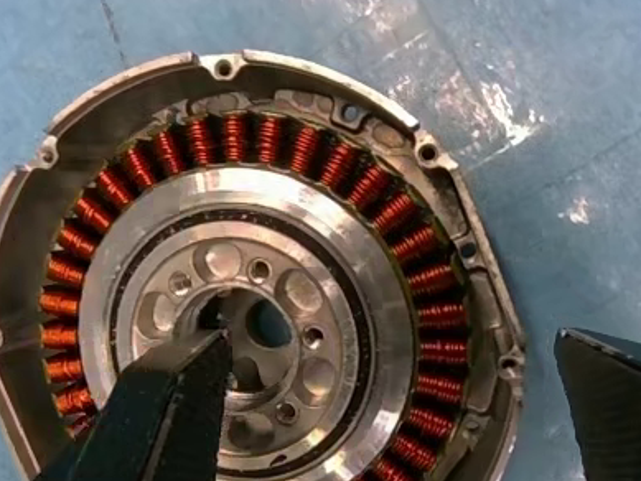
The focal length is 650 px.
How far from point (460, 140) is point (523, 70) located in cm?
1.7

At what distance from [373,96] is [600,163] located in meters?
0.050

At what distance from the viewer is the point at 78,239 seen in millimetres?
117

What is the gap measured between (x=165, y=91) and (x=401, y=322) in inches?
2.12

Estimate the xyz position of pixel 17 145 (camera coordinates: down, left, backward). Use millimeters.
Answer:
(-21, 69, -151)

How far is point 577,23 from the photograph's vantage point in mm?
120

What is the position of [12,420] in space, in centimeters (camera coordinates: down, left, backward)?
(3.3, 5.6, -11.6)

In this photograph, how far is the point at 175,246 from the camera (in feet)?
0.368

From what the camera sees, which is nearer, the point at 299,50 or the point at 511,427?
the point at 511,427

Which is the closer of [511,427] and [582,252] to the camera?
[511,427]

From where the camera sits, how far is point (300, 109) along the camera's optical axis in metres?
0.107

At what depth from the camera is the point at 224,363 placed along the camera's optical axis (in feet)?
0.327

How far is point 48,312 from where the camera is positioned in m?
0.119

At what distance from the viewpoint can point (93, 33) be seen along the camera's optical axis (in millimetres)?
143

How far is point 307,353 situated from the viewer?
0.109 metres

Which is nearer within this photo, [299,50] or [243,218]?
[243,218]

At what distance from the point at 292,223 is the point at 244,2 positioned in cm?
5.4

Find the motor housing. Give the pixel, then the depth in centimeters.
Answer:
(246, 326), 12.0 centimeters
